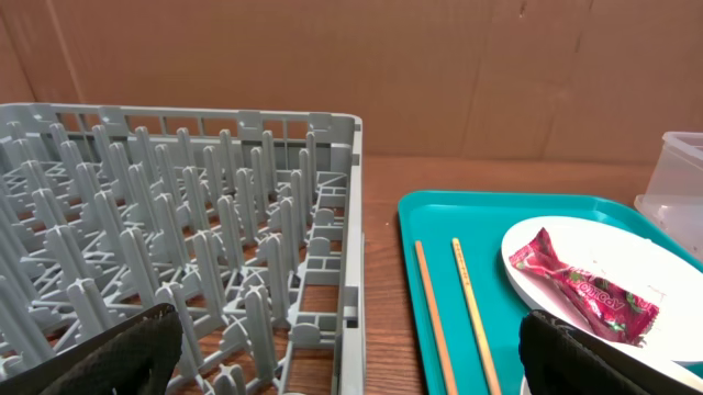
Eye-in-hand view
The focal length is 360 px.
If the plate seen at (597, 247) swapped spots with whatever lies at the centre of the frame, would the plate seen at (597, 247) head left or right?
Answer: left
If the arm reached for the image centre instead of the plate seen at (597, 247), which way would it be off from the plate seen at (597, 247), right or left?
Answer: left
